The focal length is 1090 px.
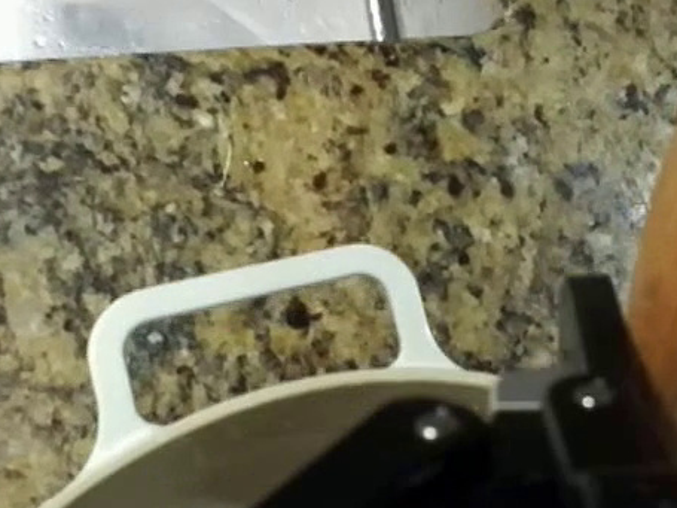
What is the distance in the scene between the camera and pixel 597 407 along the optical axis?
122 mm

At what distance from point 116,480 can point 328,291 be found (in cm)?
13.7

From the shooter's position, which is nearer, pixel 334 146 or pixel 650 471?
pixel 650 471

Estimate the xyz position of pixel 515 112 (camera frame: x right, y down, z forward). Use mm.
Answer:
(66, -53, 401)

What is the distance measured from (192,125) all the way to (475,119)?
0.329ft

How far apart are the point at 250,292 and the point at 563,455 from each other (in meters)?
0.158

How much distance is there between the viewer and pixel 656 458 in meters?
0.111

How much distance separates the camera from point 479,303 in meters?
0.385

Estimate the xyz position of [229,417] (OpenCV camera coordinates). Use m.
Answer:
(-0.024, 0.038, 0.256)

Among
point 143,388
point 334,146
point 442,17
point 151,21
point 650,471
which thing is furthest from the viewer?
point 151,21

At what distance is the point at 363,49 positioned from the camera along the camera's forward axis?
1.297 ft

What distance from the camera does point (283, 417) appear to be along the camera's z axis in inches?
10.53

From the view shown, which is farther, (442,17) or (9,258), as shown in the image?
(442,17)

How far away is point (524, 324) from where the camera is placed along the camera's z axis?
15.20 inches

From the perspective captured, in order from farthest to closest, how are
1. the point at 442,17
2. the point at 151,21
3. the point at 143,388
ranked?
the point at 151,21, the point at 442,17, the point at 143,388

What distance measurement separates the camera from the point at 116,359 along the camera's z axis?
0.841 ft

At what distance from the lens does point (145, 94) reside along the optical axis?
0.378 meters

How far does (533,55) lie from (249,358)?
0.508 ft

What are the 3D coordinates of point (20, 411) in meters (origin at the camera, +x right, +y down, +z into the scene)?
(-0.096, 0.048, 0.352)

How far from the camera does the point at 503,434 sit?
0.413ft

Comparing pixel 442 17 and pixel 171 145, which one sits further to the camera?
pixel 442 17

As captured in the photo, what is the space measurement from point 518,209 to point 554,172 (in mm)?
21

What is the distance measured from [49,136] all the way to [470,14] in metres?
0.178
